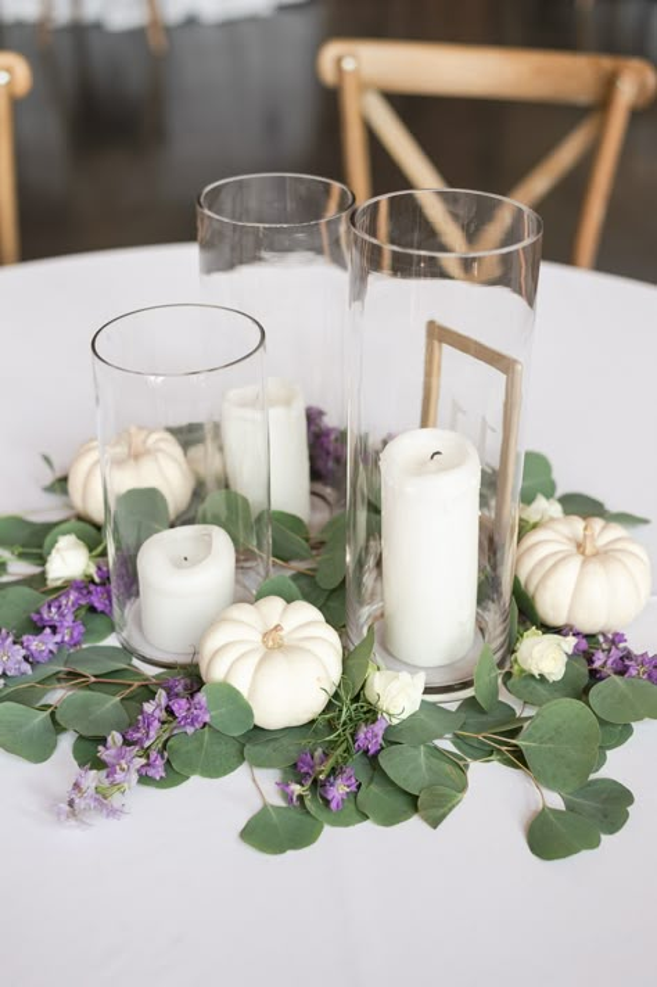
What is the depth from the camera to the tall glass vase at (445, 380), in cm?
90.1
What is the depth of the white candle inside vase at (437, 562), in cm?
88.5
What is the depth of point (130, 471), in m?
0.95
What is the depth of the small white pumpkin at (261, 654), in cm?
85.0
